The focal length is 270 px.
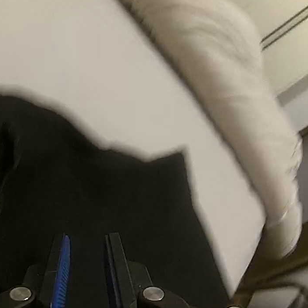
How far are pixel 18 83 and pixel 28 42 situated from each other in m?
0.090

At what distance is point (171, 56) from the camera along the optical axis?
0.824 meters

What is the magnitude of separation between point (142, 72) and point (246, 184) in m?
0.499

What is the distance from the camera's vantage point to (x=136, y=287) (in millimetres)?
81

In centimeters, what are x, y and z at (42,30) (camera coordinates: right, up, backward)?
(-14.9, 18.1, -33.5)

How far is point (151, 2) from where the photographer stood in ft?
2.580

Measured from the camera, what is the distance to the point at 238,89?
0.787 metres

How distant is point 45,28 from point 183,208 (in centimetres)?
31.3

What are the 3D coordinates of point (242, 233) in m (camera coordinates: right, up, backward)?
(0.208, -0.173, -0.581)

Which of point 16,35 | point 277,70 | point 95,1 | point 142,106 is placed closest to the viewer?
point 16,35

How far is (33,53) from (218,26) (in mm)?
701

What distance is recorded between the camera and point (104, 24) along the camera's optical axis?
1.907 feet

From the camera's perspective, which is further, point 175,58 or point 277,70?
point 277,70

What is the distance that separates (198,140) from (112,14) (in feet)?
1.397

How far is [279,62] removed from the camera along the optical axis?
8.521ft

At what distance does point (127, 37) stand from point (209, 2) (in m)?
0.383

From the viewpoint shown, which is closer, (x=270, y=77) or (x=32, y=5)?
(x=32, y=5)

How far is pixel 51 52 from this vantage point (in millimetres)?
319

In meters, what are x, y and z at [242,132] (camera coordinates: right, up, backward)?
(0.272, 0.067, -0.800)

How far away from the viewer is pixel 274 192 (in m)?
0.842

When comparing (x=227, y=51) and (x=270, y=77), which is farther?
(x=270, y=77)

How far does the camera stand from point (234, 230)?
53.9 cm

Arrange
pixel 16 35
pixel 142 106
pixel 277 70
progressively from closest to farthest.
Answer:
pixel 16 35 < pixel 142 106 < pixel 277 70
